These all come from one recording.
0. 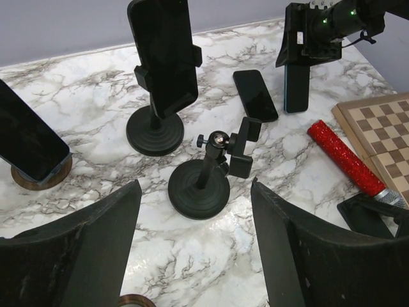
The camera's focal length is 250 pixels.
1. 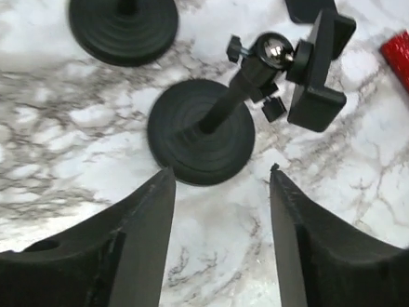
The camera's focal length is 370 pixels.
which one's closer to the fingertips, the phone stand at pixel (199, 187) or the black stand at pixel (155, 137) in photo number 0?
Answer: phone stand
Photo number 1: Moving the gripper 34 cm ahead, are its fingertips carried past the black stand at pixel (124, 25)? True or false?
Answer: True.
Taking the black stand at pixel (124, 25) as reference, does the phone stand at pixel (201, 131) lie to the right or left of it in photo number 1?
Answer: right
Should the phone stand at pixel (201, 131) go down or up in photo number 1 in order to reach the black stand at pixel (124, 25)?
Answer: up
